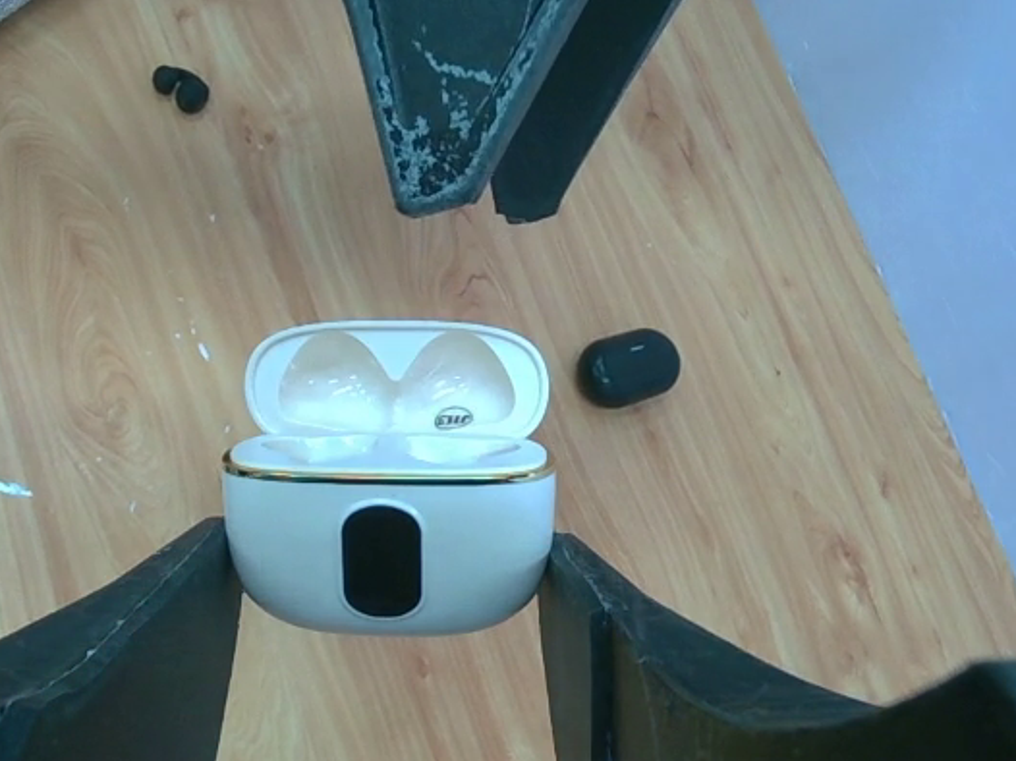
Can I get the width of the lid seen at (360,375)? Answer in a sentence.

The width across the lid seen at (360,375) works out to 1.9 cm.

How long is the lid seen at (360,375), measured along its longest visible side? Answer in a sentence.

A ruler laid along the lid seen at (360,375) would read about 5.2 cm.

width of the white charging case seen at (387,491)? Answer in a sentence.

From the image, the width of the white charging case seen at (387,491) is estimated at 5.1 cm.

Distance between the white charging case seen at (387,491) and the lid seen at (360,375) please
Answer in a sentence.

Between the white charging case seen at (387,491) and the lid seen at (360,375), the distance is 2.4 cm.

